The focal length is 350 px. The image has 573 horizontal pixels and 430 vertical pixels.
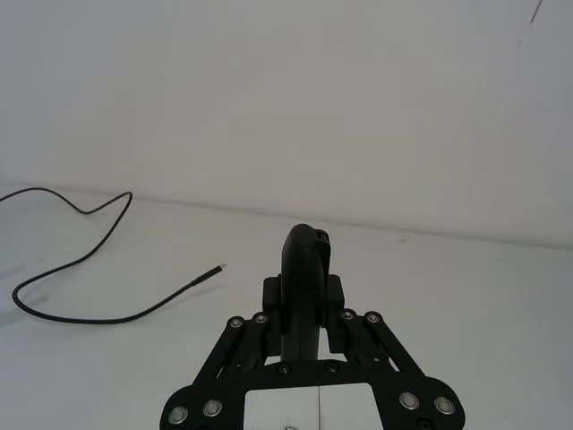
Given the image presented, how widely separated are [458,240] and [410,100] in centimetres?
25.6

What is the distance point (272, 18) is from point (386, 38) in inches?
6.49

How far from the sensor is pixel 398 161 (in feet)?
1.962

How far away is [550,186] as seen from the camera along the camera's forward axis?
59.3 centimetres

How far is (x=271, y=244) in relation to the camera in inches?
23.07

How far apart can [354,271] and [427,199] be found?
213 millimetres

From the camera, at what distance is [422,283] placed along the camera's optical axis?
51.6cm

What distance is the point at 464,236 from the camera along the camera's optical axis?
663 millimetres

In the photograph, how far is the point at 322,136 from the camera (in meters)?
0.586

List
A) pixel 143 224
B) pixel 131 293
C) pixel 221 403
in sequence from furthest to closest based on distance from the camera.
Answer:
pixel 143 224, pixel 131 293, pixel 221 403

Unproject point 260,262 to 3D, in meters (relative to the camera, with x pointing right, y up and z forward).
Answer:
(-0.042, -0.073, 0.546)

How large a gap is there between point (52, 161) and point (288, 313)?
685 mm

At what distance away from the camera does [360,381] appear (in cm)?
11.1

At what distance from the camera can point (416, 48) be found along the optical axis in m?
0.505

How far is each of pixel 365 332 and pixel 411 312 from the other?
36.6 centimetres

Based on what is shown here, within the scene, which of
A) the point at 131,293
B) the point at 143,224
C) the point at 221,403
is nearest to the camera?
the point at 221,403

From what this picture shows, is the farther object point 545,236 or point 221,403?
point 545,236

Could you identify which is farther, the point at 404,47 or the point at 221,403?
the point at 404,47

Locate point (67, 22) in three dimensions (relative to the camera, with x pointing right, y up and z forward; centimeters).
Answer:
(-33.0, 28.8, 52.2)

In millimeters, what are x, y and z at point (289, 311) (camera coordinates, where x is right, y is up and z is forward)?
(1, -42, 155)

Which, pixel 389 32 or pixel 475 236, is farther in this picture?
pixel 475 236

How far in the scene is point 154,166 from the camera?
0.643 metres

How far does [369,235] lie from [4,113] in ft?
2.204
